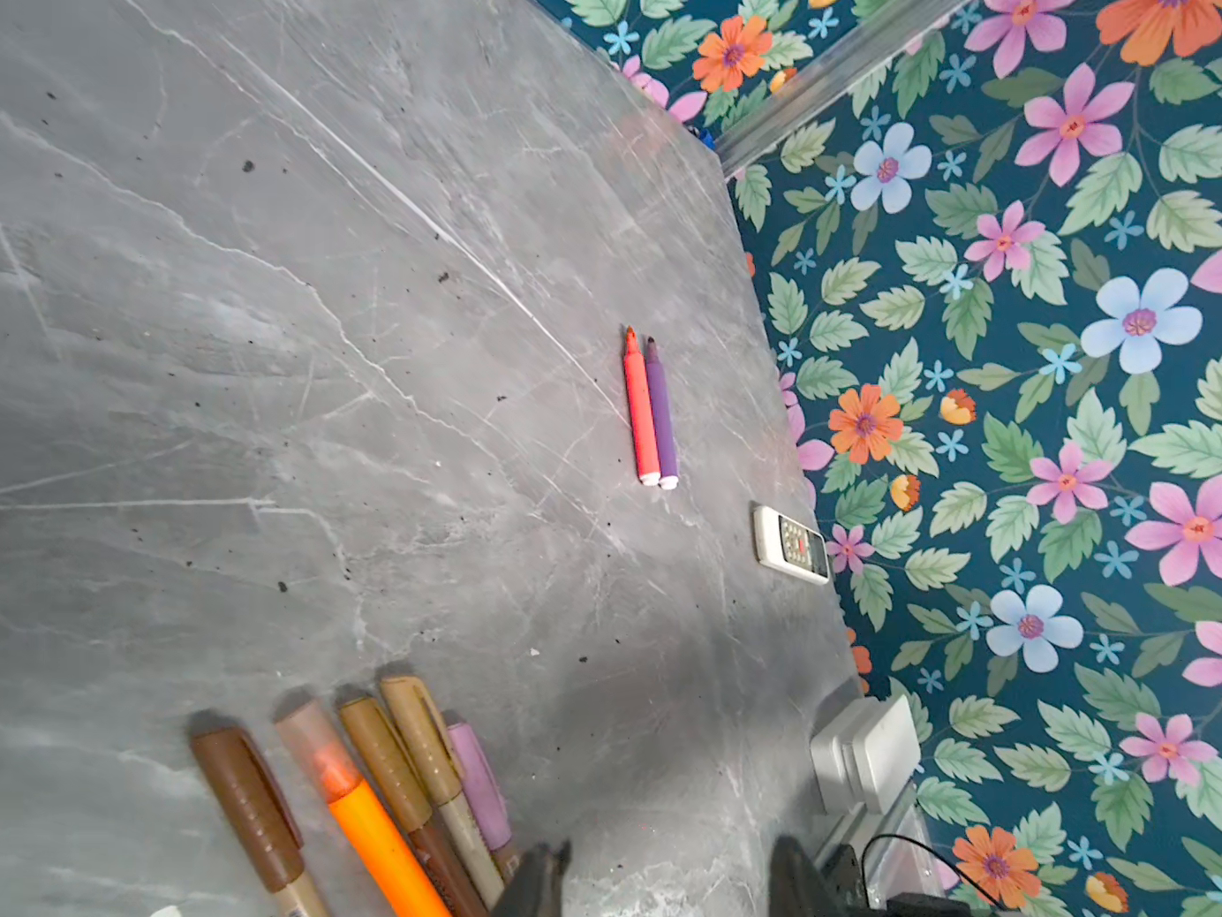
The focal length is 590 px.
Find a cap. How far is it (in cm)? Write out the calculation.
Location: (238, 778)
Edge pixels: (213, 731), (294, 878)
Span in pixels = √((294 - 213)² + (878 - 731)²) = 168 px
Actual span ≈ 5.7 cm
Distance = focal length × actual span / span in pixels = 590 × 5.7 / 168 = 20.0 cm
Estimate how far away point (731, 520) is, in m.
0.54
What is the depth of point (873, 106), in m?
0.68
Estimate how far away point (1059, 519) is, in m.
0.63
